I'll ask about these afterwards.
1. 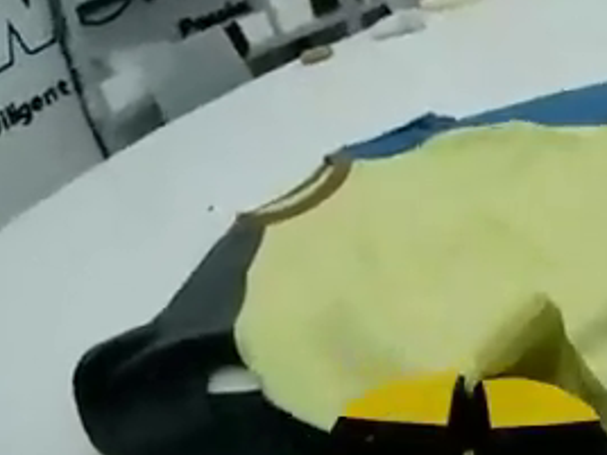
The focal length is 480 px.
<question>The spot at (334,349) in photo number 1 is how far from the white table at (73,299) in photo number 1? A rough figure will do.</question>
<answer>Roughly 35 centimetres.</answer>
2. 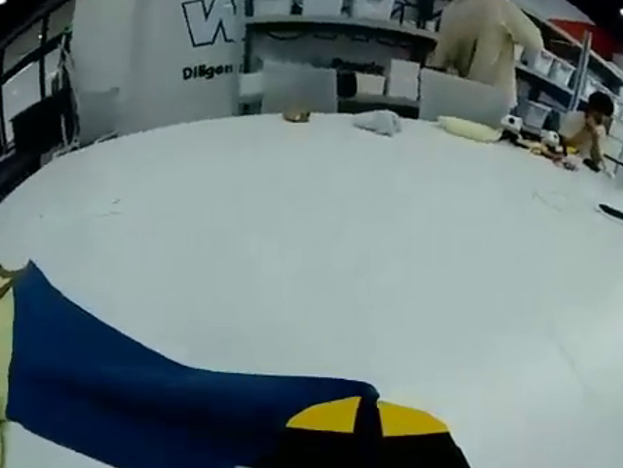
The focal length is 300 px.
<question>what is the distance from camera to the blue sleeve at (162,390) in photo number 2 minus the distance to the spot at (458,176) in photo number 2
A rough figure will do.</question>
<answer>Roughly -34 centimetres.</answer>
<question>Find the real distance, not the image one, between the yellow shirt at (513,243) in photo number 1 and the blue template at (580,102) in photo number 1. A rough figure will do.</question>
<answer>Roughly 26 centimetres.</answer>
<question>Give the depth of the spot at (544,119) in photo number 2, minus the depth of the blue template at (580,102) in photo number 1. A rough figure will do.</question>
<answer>167 centimetres.</answer>
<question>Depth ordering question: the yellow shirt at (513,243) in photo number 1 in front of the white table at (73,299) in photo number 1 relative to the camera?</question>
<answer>Yes.</answer>
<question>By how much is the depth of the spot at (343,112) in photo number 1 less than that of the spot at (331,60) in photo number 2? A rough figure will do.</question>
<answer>154 centimetres.</answer>
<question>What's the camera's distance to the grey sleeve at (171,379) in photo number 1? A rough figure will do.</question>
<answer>Roughly 31 centimetres.</answer>
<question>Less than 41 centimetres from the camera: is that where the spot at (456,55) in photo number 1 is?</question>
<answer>No.</answer>
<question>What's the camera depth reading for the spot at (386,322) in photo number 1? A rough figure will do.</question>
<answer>Roughly 27 centimetres.</answer>
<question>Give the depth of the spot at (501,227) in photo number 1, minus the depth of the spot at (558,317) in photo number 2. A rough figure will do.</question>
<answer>11 centimetres.</answer>
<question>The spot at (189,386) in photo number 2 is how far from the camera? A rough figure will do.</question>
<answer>Roughly 14 centimetres.</answer>
